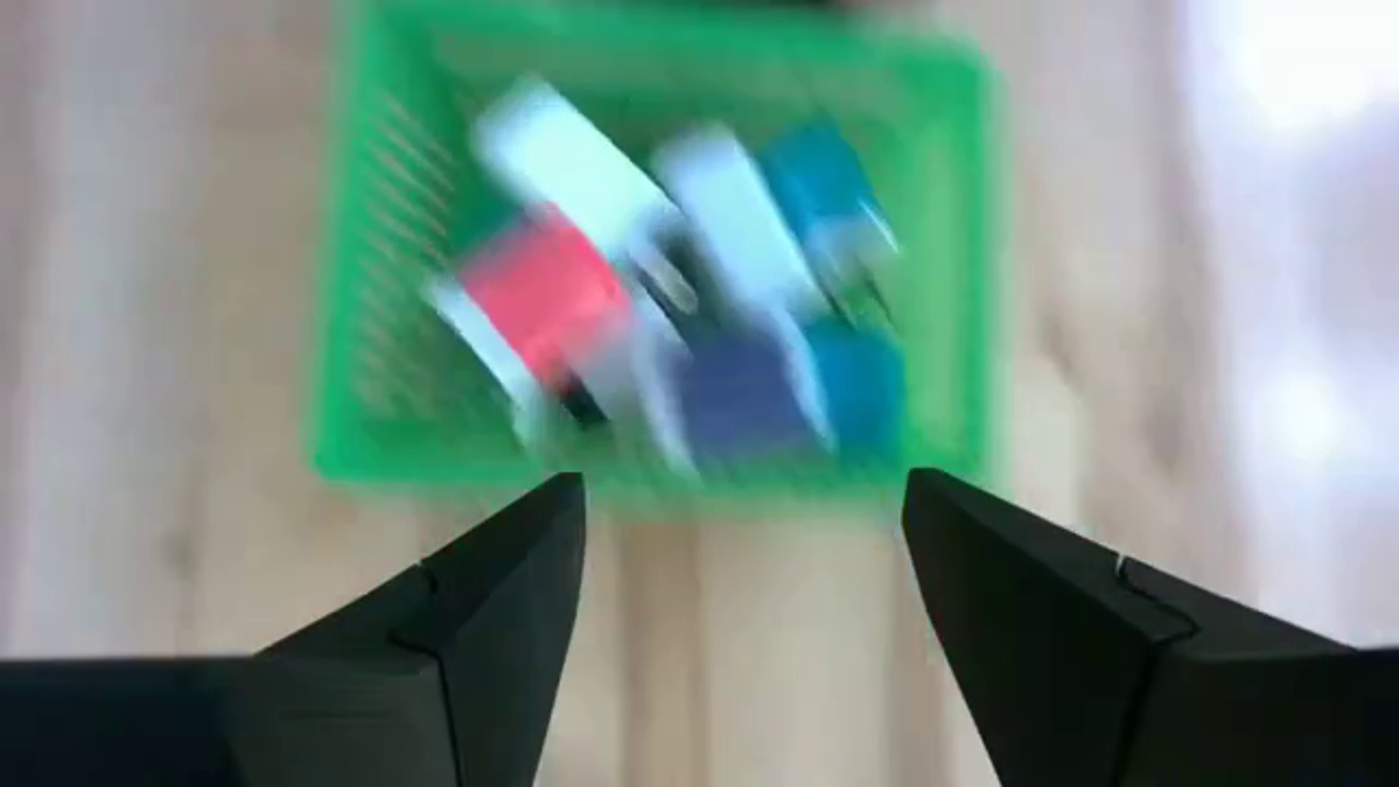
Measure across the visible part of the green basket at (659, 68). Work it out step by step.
Actual size ≈ 15.1 cm
Opposite edges: (325, 240), (990, 259)
Apparent size = √((990 − 325)² + (259 − 240)²) = 665 px
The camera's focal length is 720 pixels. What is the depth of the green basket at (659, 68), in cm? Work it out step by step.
Depth = focal length × actual size / apparent size = 720 × 15.1 / 665 = 16.3 cm
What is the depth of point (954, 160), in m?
0.180
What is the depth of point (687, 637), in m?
0.211
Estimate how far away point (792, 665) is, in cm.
21.4
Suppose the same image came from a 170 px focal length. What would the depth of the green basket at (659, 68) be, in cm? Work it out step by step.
Depth = focal length × actual size / apparent size = 170 × 15.1 / 665 = 3.9 cm
